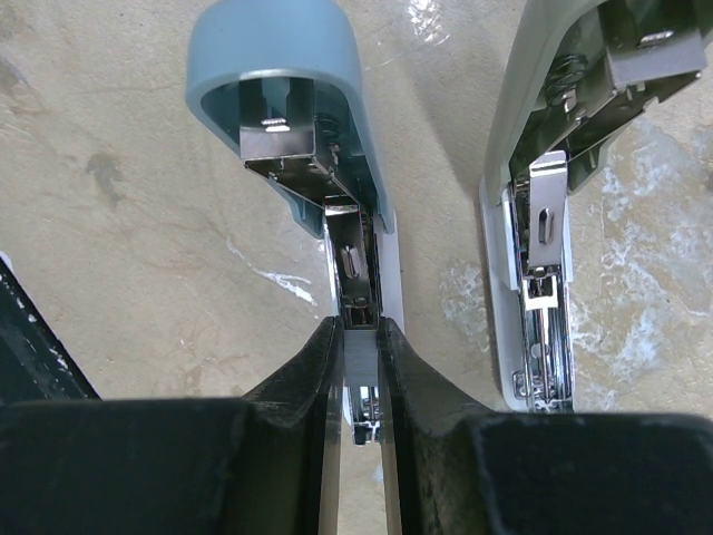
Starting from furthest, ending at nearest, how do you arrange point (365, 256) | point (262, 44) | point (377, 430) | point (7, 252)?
point (7, 252), point (377, 430), point (365, 256), point (262, 44)

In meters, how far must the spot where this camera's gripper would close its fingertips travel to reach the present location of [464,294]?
0.055

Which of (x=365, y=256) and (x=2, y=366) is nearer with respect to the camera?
(x=365, y=256)

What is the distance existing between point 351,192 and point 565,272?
8.1 centimetres

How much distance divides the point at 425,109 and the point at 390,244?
0.053m

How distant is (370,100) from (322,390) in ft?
0.401

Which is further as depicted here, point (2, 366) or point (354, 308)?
point (2, 366)

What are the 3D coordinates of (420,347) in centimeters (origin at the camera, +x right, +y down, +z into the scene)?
(2.4, 3.2, 19.2)

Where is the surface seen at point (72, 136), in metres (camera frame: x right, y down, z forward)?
(-0.124, -0.058, 0.183)

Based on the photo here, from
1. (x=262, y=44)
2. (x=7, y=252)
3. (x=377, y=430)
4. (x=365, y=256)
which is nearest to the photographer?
(x=262, y=44)

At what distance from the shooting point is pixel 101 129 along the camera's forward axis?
0.181m

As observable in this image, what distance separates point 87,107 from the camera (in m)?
0.180

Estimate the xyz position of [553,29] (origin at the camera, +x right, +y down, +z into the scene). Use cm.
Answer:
(2.8, -3.6, 6.4)

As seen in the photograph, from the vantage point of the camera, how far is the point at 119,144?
0.597 feet

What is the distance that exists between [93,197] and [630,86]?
20.1 cm

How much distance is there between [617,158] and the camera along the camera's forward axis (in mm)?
163

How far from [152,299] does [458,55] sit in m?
0.165

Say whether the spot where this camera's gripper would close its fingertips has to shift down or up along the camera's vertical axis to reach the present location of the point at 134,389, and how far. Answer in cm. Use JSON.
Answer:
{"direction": "down", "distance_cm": 3.9}

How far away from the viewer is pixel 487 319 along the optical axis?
185 mm

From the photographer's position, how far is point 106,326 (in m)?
0.205

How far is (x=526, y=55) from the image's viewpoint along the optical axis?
77 mm

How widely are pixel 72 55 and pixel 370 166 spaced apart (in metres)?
0.152

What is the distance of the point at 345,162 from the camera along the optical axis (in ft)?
0.332

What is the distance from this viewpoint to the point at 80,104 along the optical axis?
7.07 inches

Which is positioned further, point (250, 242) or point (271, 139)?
point (250, 242)

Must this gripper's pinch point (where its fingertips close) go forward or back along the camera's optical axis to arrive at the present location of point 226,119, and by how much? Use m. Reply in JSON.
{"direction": "back", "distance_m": 0.074}

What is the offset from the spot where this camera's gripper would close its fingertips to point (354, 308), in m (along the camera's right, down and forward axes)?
(-0.002, -0.006, 0.002)
